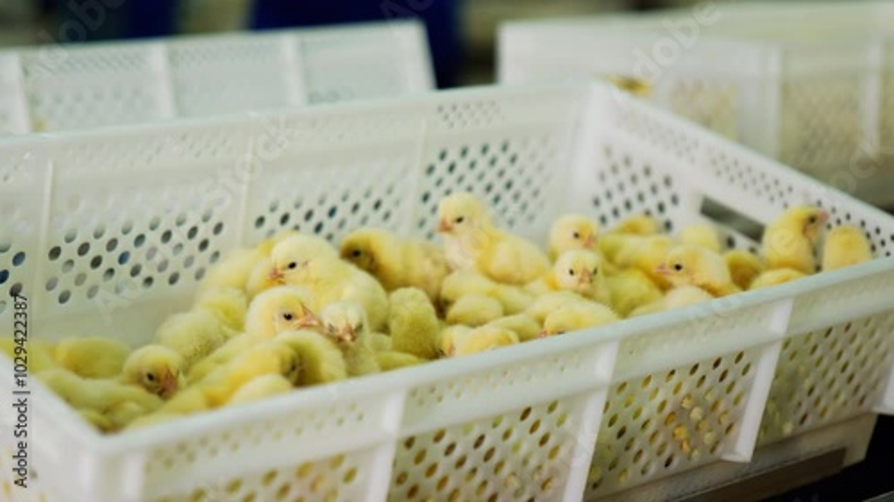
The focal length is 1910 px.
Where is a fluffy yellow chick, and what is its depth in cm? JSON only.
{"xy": [261, 326], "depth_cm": 114.3}
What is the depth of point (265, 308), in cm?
114.5
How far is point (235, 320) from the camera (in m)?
1.225
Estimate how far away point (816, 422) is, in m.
1.201
